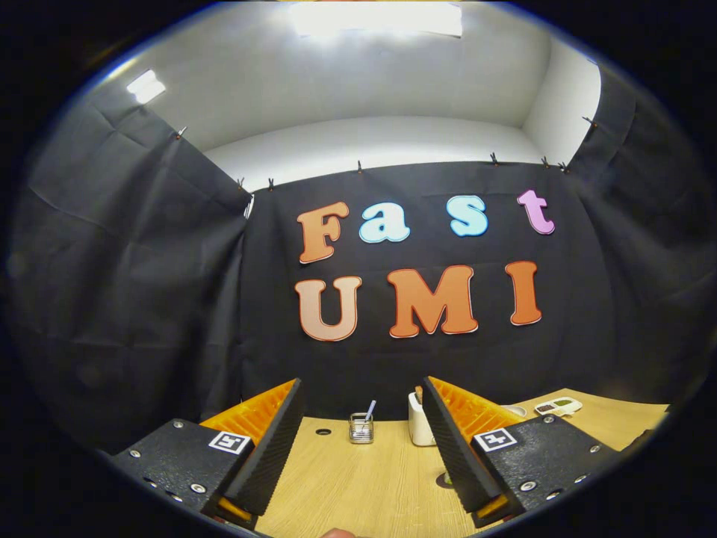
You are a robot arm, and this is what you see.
the white bottle at (418, 422) further than 0.25 m from cam yes
How far does pixel (395, 456) lie from the point of view of this shot? Reply in plain English. It's about 0.413 m away.
From the white bottle at (418, 422), how far is pixel (450, 302)? Reply in plain English. Around 0.530 m.
Which is further into the scene, pixel (255, 136) or pixel (518, 381)? Reply in plain English. Farther: pixel (255, 136)
Find out if pixel (450, 302) is farther than 2 m from the camera no
I'm trying to tell which is farther from the camera, pixel (500, 395) or pixel (550, 237). Reply in plain English. It's pixel (550, 237).
What's the straight distance from pixel (395, 456) over to pixel (518, 381)? Reply in plain English. The distance is about 0.607 m.
